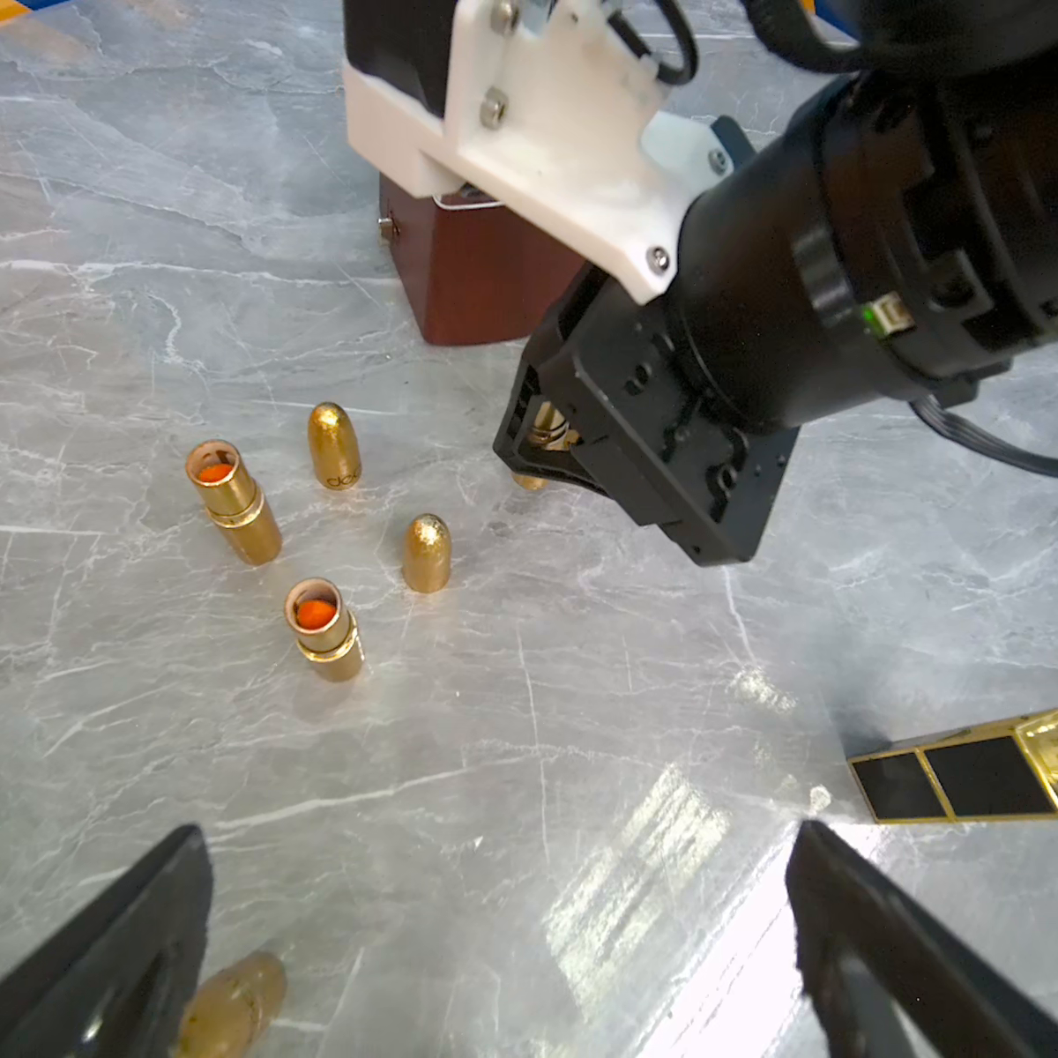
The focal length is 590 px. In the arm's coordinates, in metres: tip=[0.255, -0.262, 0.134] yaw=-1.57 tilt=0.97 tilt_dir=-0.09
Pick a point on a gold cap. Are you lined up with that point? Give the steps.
Gold cap: at (337, 460)
Going straight down, the gripper lands at: (460, 855)
Error right in the picture ≈ -0.054 m
Error up in the picture ≈ 0.130 m
Picture right, in the arm's axes = (cos(yaw), sin(yaw)) = (cos(-1.57), sin(-1.57)) = (0.001, -1.000)
Picture up, in the arm's axes = (-sin(yaw), cos(yaw)) = (1.000, 0.001)
Move = error right * picture right + error up * picture up = -0.054 * (0.001, -1.000) + 0.130 * (1.000, 0.001) = (0.130, 0.054) m
New position = tip + move = (0.255, -0.262) + (0.130, 0.054) = (0.385, -0.208) m
Length of the move = sqrt(0.130^2 + 0.054^2) = 0.141 m
Lined up (within 0.02 m)? 0.141 >= 0.02, so no
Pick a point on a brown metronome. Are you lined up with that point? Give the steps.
Brown metronome: at (483, 270)
Going straight down, the gripper lands at: (460, 855)
Error right in the picture ≈ 0.001 m
Error up in the picture ≈ 0.211 m
Picture right, in the arm's axes = (cos(yaw), sin(yaw)) = (cos(-1.57), sin(-1.57)) = (0.001, -1.000)
Picture up, in the arm's axes = (-sin(yaw), cos(yaw)) = (1.000, 0.001)
Move = error right * picture right + error up * picture up = 0.001 * (0.001, -1.000) + 0.211 * (1.000, 0.001) = (0.211, -0.001) m
New position = tip + move = (0.255, -0.262) + (0.211, -0.001) = (0.466, -0.263) m
Length of the move = sqrt(0.211^2 + (-0.001)^2) = 0.211 m
Lined up (within 0.02 m)? 0.211 >= 0.02, so no
